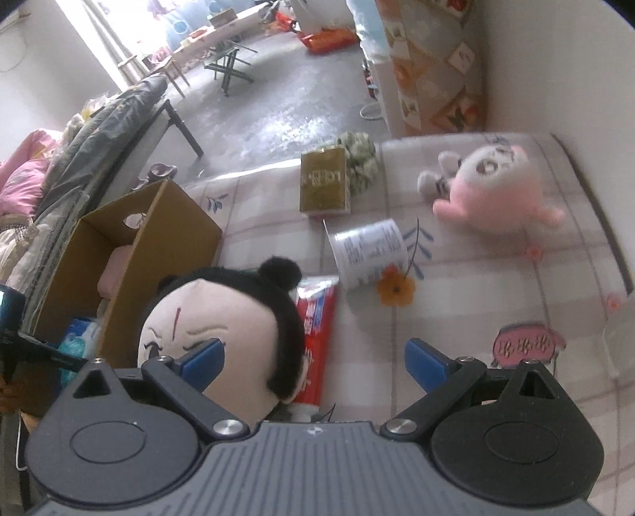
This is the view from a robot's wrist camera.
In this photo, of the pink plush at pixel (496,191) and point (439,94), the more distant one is point (439,94).
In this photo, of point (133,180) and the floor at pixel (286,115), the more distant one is the floor at pixel (286,115).
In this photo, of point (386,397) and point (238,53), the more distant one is point (238,53).
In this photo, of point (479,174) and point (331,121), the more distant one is point (331,121).
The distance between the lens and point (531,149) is 281 mm.
